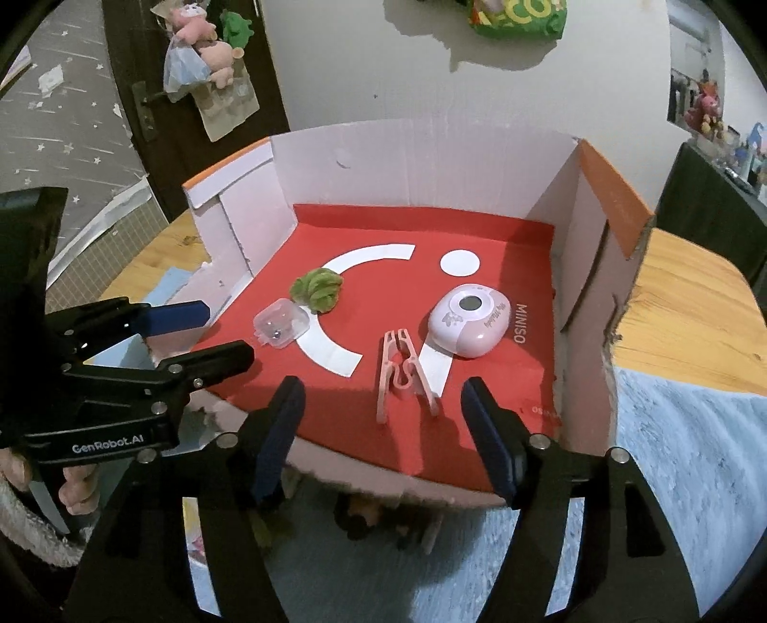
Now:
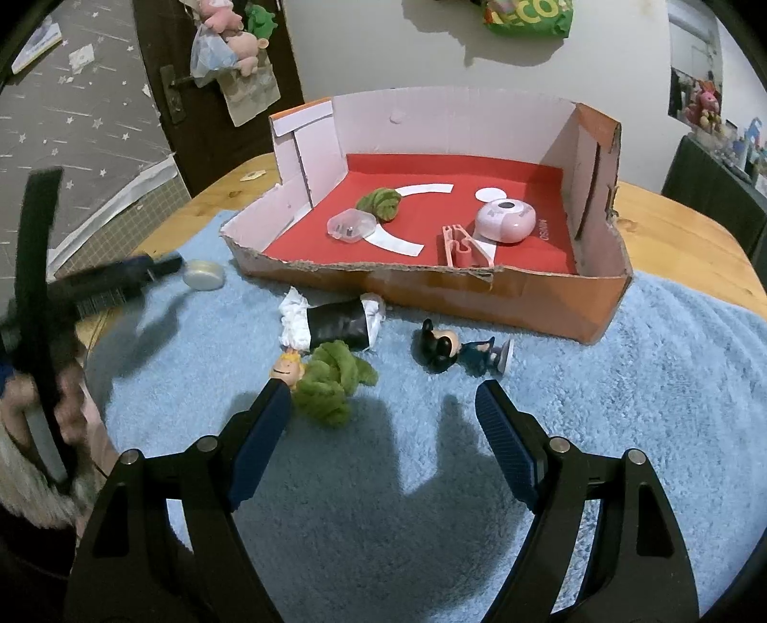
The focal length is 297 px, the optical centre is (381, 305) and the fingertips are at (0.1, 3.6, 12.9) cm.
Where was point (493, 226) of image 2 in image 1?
[449, 339]
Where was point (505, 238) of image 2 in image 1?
[464, 353]
